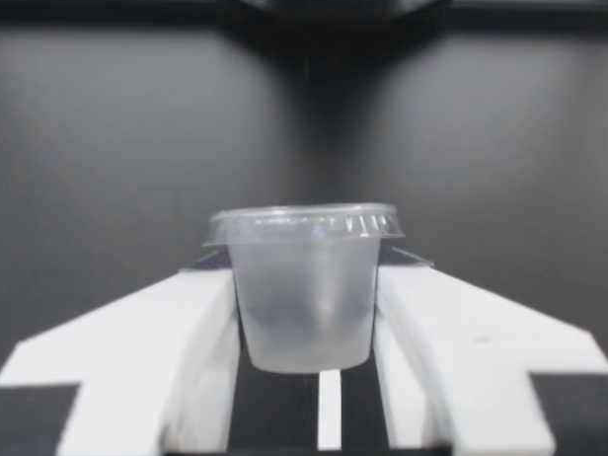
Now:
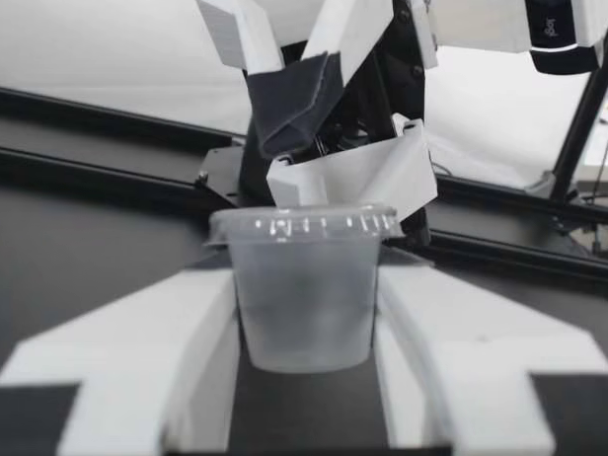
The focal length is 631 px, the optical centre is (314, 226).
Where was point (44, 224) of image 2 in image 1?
[65, 69]
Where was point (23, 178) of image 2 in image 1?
[35, 26]
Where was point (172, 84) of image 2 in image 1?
out of view
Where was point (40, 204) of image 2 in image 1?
[58, 50]
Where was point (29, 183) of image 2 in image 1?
[42, 30]
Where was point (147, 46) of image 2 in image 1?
out of view
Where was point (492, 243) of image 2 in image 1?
[556, 12]
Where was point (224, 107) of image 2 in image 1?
out of view
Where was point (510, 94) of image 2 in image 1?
out of view
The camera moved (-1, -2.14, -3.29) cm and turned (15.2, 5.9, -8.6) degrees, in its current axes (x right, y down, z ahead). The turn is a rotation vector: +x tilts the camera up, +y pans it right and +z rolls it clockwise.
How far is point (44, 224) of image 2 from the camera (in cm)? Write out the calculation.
In image 1: (65, 69)
Lens distortion: small
With the camera's turn undone = (65, 69) rotated by (-15.2, -5.9, 8.6) degrees = (12, 196)
Parallax in x = 12 - 44 = -32 px
Pixels from centre = 12 - 314 = -302 px
Depth = (focal length × move right - pixels from centre × move ahead) / parallax = (631 × (-1) - (-302) × (-3.29)) / (-32) = (-631 - 993.58) / (-32) = -1624.58 / (-32) = 50.8 cm
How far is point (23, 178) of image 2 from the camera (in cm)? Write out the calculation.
In image 1: (35, 26)
Lens distortion: small
With the camera's turn undone = (35, 26) rotated by (-15.2, -5.9, 8.6) degrees = (-7, 151)
Parallax in x = -7 - 23 = -30 px
Pixels from centre = -7 - 314 = -321 px
Depth = (focal length × move right - pixels from centre × move ahead) / parallax = (631 × (-1) - (-321) × (-3.29)) / (-30) = (-631 - 1056.09) / (-30) = -1687.09 / (-30) = 56.2 cm
